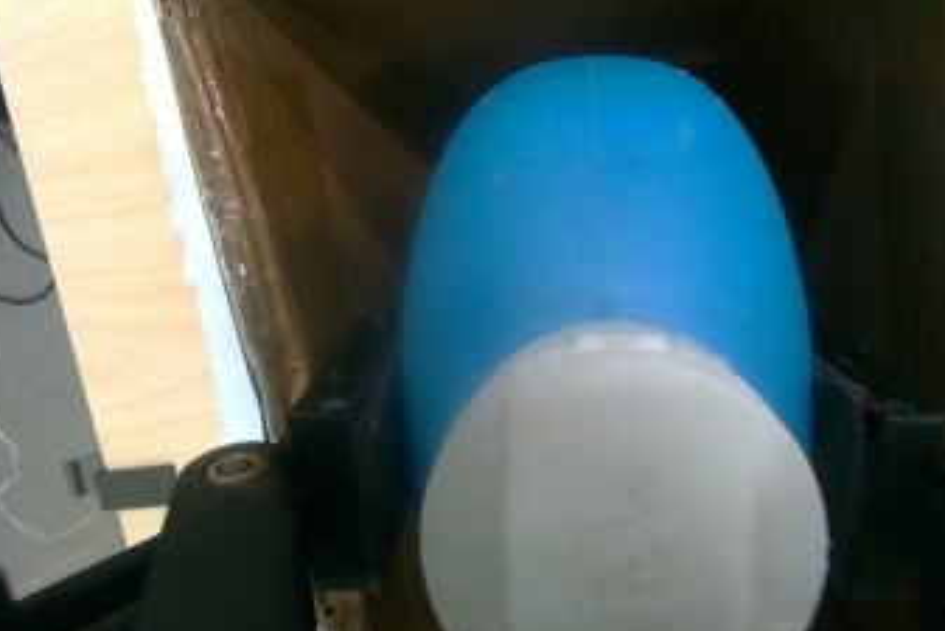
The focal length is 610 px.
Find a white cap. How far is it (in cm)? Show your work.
Position in the image: (623, 514)
Endpoints: (430, 483), (814, 483)
Size in the image = 814 − 430 = 384 px
Real size ≈ 3.6 cm
Distance = focal length × real size ÷ size in the image = 610 × 3.6 ÷ 384 = 5.7 cm
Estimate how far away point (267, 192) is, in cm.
8.5
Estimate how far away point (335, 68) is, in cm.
11.2
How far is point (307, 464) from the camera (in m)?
0.069
